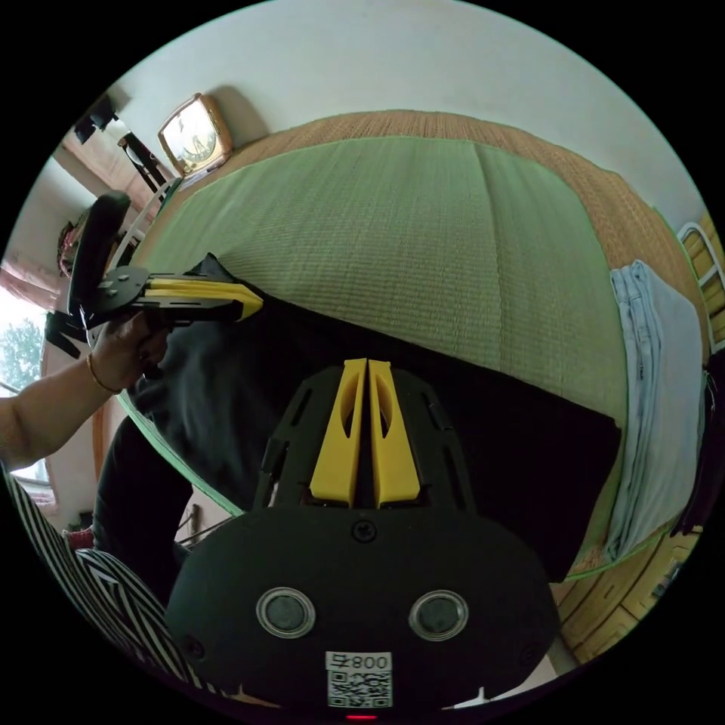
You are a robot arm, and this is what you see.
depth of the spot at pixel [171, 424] 25.2 cm
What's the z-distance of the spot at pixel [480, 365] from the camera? 20.5 cm
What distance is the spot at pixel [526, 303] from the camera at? 21.0 cm
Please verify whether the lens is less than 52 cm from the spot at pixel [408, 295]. yes
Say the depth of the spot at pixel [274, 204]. 34.3 cm
